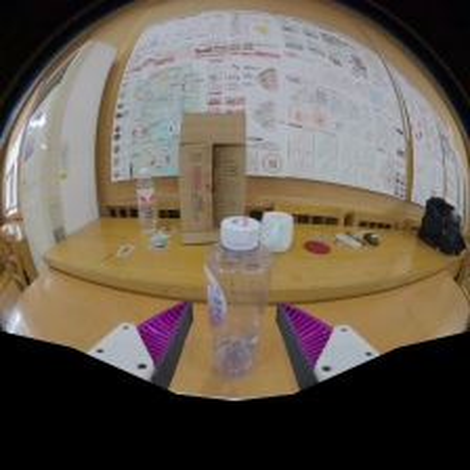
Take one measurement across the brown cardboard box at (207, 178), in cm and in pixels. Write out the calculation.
Actual span ≈ 21.6 cm
Edges: (179, 178), (244, 178)
Span in pixels = 244 - 179 = 65 px
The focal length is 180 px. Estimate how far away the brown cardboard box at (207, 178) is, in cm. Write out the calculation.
Depth = focal length · actual span / span in pixels = 180 · 21.6 / 65 = 59.8 cm
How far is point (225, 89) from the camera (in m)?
0.606
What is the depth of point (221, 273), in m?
0.144
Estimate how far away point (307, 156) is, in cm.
70.2
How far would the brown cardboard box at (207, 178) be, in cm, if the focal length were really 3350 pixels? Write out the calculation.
Depth = focal length · actual span / span in pixels = 3350 · 21.6 / 65 = 1113.2 cm
